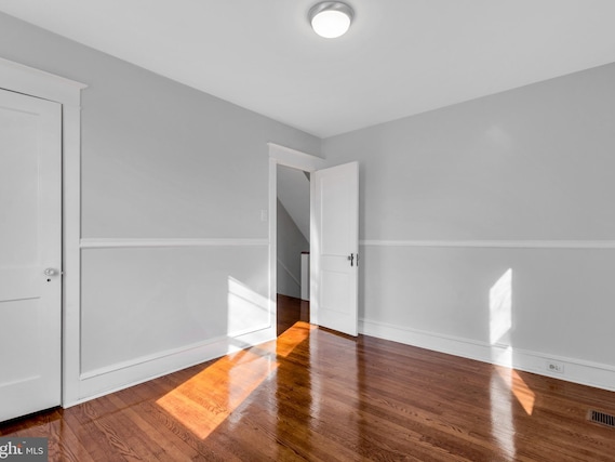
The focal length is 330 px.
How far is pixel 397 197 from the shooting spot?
3.76 metres

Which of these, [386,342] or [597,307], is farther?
[386,342]

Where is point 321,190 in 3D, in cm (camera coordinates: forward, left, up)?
(437, -19, 53)

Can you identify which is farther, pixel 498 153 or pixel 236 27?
pixel 498 153

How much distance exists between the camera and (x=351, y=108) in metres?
3.50

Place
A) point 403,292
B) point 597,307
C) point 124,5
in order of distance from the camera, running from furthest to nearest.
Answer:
point 403,292 > point 597,307 > point 124,5

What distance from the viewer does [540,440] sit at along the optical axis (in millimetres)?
1867

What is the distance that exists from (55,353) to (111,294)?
487mm

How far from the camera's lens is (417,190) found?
360 centimetres

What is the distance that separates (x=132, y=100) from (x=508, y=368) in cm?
398

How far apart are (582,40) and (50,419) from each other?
439 cm

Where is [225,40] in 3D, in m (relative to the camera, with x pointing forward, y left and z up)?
(2.34, 0.58, 1.35)

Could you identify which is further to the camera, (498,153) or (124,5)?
(498,153)

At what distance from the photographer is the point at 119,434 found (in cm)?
201

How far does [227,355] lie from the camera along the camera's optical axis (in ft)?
10.8

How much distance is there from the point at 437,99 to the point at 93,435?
12.5 ft

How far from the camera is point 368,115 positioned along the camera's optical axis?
3.68m

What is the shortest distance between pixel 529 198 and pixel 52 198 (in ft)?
12.3

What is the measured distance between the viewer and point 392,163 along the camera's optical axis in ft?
12.5

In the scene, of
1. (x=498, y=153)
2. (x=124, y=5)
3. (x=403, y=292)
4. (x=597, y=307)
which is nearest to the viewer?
(x=124, y=5)

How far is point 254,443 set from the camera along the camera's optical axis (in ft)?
6.20

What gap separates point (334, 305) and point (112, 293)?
96.9 inches

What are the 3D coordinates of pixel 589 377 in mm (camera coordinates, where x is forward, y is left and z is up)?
(2562, -2276, -1175)
